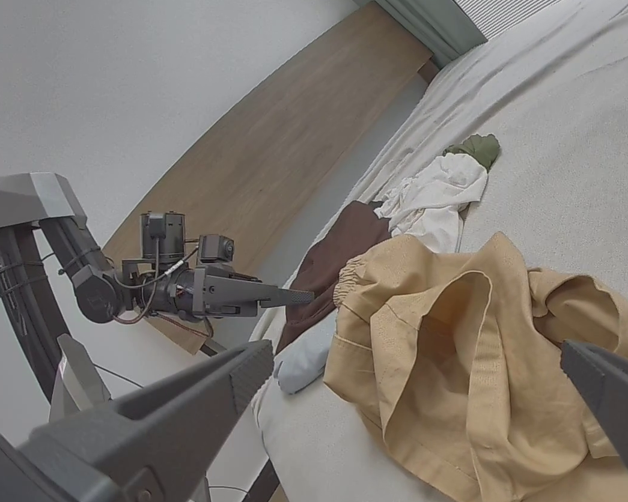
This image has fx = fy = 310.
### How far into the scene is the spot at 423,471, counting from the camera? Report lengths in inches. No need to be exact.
Maybe 9 in.

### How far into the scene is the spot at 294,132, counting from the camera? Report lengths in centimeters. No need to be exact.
Close to 103 cm.

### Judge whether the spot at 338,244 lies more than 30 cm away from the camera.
Yes

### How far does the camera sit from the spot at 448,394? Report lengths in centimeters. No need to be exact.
24 cm from the camera.

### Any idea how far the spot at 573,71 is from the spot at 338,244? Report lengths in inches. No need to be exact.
About 22 in.

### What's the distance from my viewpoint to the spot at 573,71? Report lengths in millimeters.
Maybe 344 mm.

